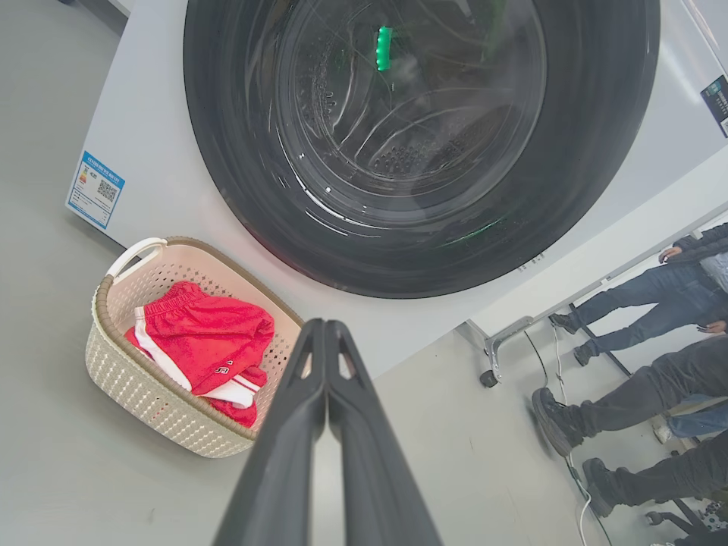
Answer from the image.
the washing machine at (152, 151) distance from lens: 44.0 cm
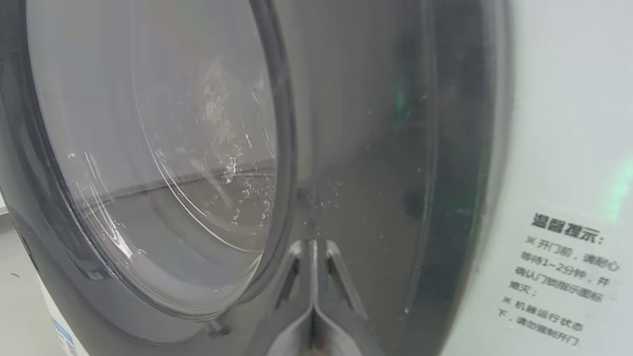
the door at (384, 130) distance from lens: 12.3 cm
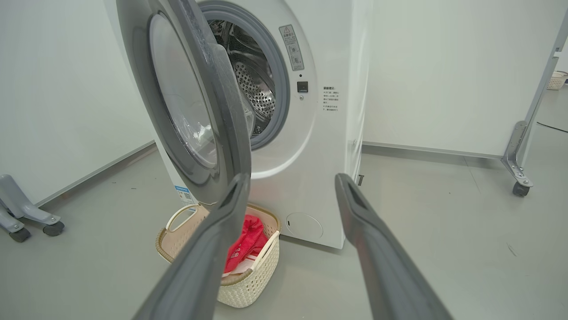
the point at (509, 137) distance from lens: 70.7 cm
